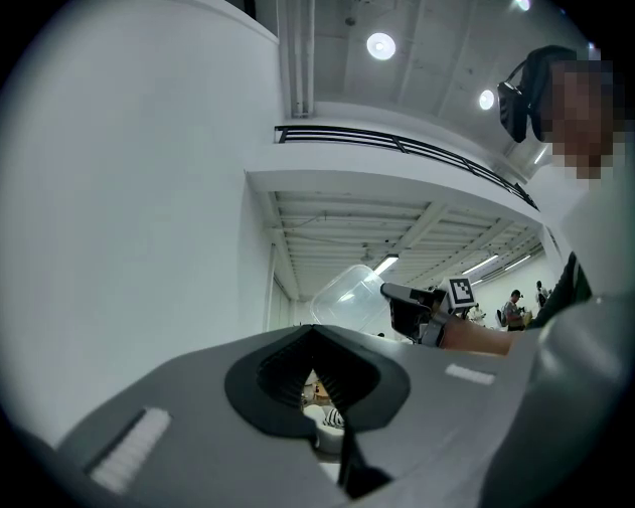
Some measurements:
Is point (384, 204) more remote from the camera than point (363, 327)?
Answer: Yes.
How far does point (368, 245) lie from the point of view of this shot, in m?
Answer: 2.49 m.
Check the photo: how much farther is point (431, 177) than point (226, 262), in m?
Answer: 0.28 m.
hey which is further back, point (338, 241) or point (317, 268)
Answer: Point (317, 268).
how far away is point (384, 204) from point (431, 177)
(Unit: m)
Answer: 0.60 m.
